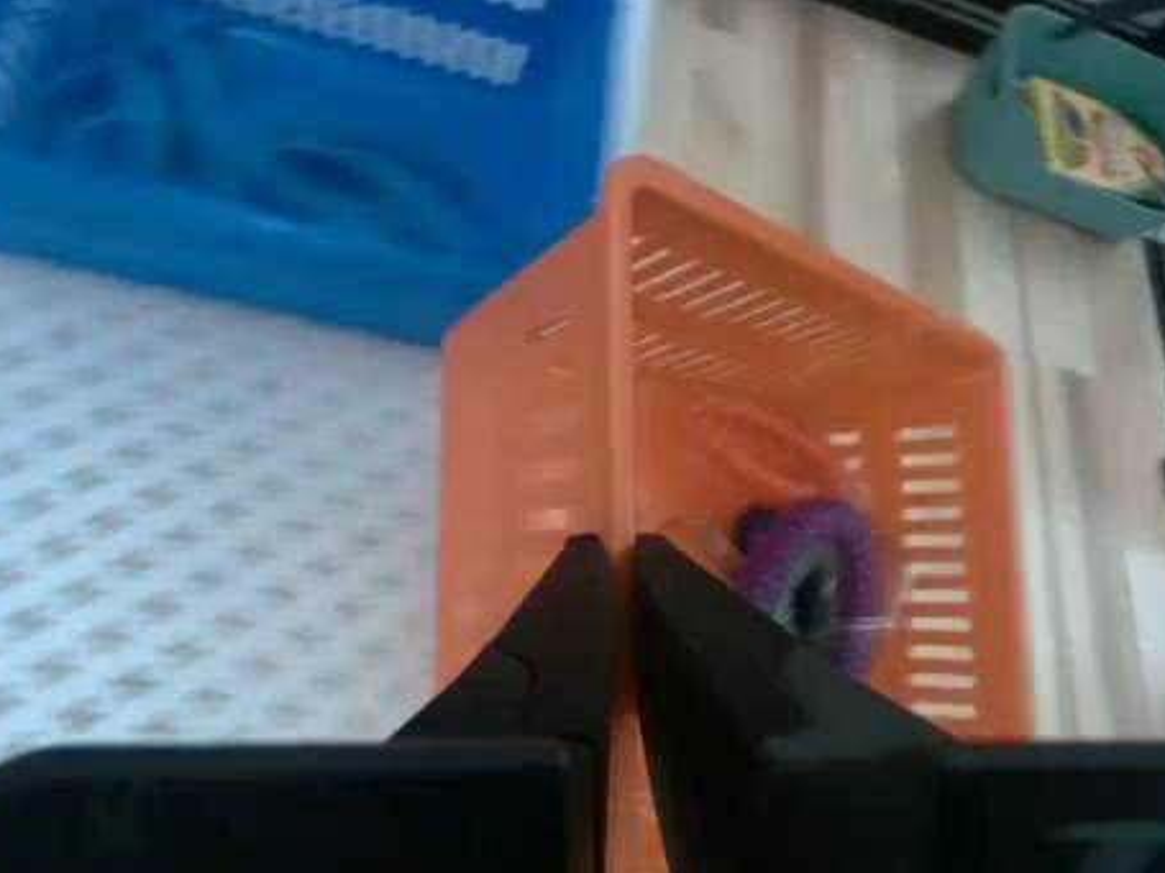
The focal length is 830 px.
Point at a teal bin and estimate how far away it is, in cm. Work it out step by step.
Location: (1143, 85)
Endpoints: (1066, 218), (1138, 50)
Size in pixels = √((1138 − 1066)² + (218 − 50)²) = 183 px
Actual size ≈ 11.2 cm
Distance = focal length × actual size ÷ size in pixels = 830 × 11.2 ÷ 183 = 50.8 cm
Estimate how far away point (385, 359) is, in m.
0.36
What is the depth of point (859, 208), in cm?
47.9
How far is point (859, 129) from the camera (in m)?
0.50
